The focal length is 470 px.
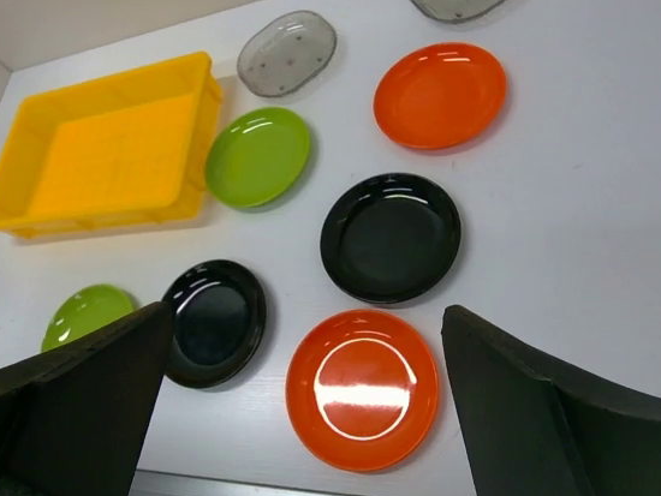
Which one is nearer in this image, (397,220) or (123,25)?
(397,220)

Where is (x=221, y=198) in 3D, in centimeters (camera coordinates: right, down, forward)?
(-14.0, -6.3, 60.4)

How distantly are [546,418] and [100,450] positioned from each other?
9.2 centimetres

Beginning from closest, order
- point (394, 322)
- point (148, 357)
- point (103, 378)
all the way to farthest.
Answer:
1. point (103, 378)
2. point (148, 357)
3. point (394, 322)

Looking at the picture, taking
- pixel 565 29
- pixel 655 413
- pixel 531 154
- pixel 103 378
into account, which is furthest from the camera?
pixel 565 29

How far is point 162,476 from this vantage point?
0.497m

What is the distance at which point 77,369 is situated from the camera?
9.3 cm

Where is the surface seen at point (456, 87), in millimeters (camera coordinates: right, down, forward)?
(148, -190, 560)

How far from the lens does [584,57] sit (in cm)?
52.3

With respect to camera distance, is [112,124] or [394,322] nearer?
[394,322]

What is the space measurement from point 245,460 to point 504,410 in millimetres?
435

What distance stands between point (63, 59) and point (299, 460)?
867mm

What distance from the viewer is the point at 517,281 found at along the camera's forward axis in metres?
0.454

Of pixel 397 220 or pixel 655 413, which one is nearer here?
pixel 655 413

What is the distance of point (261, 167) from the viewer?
612 mm

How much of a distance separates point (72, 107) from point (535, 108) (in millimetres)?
705

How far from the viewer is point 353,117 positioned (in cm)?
59.9

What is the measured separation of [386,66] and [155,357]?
561mm

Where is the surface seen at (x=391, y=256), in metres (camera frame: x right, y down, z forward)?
(0.064, 0.009, 0.503)

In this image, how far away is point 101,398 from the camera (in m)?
0.103

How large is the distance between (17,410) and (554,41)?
0.621m

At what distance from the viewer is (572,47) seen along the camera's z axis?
0.533 metres

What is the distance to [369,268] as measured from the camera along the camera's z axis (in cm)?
50.5
